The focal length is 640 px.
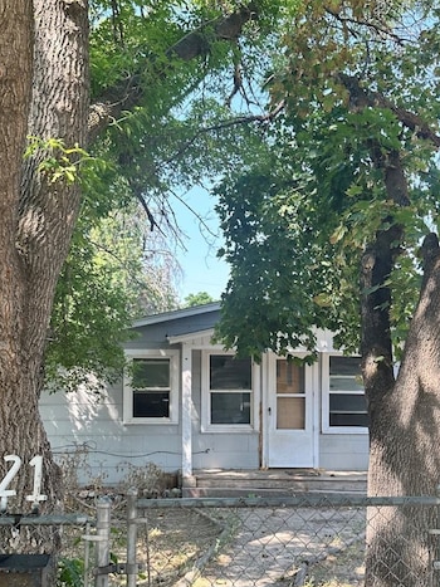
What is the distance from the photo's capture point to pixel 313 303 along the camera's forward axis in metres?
8.55

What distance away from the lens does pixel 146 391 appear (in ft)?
41.6

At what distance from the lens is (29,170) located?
441 centimetres

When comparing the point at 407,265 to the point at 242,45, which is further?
the point at 242,45

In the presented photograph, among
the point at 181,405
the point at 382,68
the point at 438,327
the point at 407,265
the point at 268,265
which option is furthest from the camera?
the point at 181,405

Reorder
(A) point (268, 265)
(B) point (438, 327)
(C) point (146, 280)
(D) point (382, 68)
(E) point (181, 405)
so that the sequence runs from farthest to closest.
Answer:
(C) point (146, 280)
(E) point (181, 405)
(A) point (268, 265)
(D) point (382, 68)
(B) point (438, 327)

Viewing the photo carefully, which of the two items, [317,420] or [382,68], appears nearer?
[382,68]

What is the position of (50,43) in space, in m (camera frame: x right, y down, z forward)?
(-1.18, -1.73, 4.59)

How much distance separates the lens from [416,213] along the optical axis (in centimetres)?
508

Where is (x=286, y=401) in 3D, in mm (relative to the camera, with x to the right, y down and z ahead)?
(1318, 2176, 12631)

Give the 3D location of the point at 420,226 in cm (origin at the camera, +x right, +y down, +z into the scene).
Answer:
(152, -49, 493)

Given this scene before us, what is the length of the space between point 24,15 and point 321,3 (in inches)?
149

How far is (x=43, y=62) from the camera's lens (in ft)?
15.0

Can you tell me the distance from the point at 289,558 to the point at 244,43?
7.27m

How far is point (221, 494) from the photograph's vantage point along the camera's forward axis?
417 inches

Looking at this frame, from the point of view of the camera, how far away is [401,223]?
4.92 meters

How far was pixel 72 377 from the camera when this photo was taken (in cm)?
1134

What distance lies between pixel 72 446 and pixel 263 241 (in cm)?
617

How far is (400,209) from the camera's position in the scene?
191 inches

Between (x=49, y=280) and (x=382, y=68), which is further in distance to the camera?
(x=382, y=68)

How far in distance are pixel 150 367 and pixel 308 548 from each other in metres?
5.75

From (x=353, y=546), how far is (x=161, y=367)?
579cm

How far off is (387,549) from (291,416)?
27.7ft
